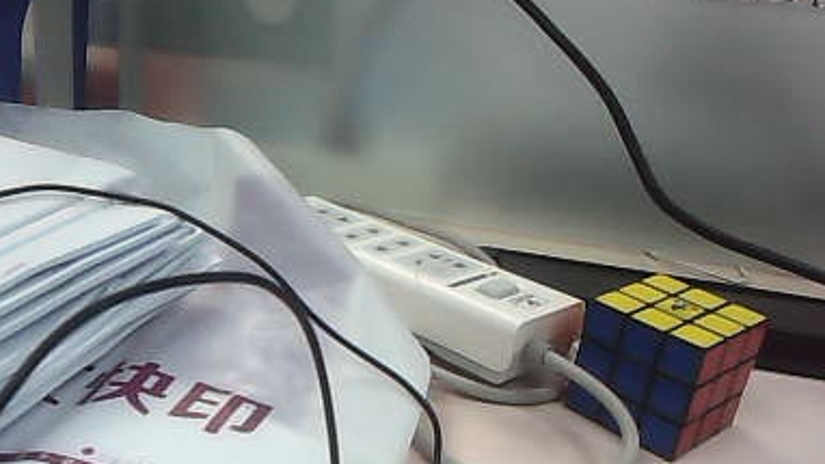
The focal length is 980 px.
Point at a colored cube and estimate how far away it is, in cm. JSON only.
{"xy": [672, 346], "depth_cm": 41.6}
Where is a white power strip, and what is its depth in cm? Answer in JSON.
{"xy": [491, 320], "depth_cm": 45.0}
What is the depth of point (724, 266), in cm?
64.9
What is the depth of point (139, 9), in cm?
63.3
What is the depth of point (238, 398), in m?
0.387
